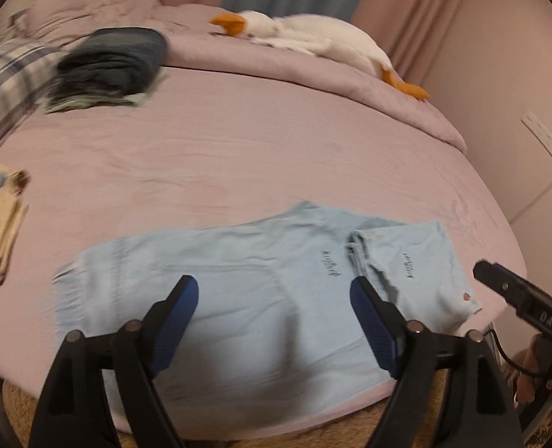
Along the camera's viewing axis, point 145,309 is 13.6 centimeters out.
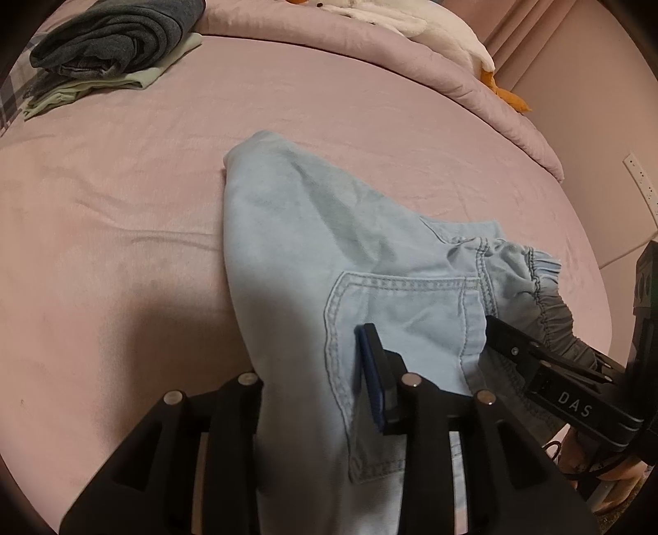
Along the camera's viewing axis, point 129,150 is 12.6 centimeters out.
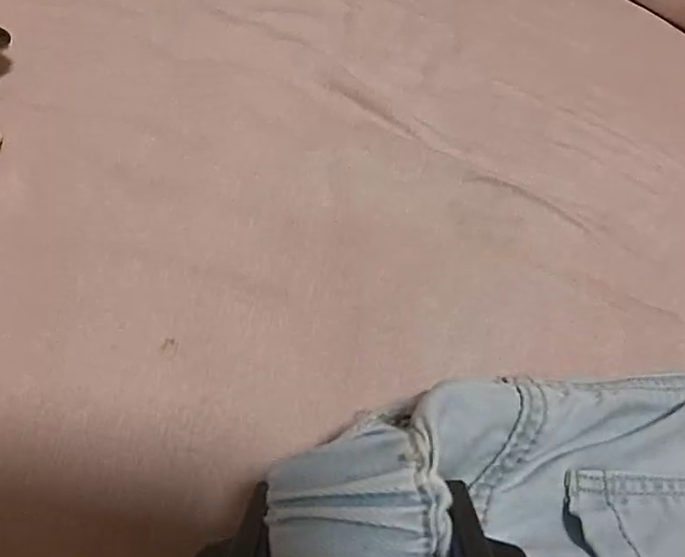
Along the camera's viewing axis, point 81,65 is 19.8 centimeters out.
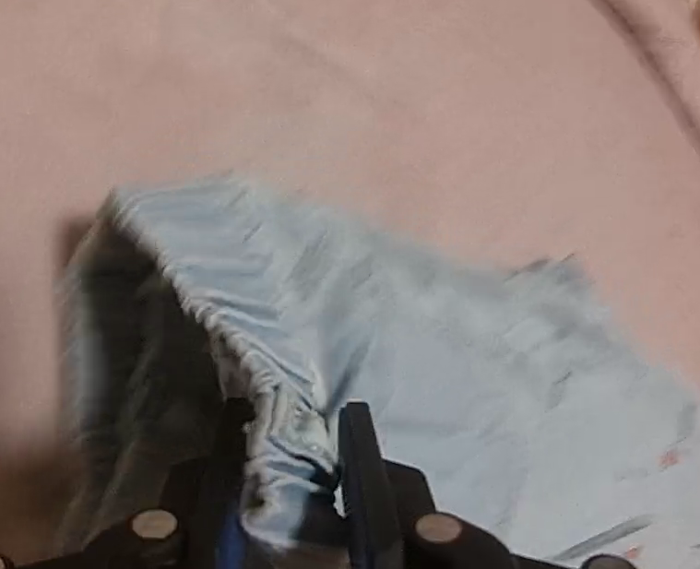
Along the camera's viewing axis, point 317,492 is 10.2 centimeters out.
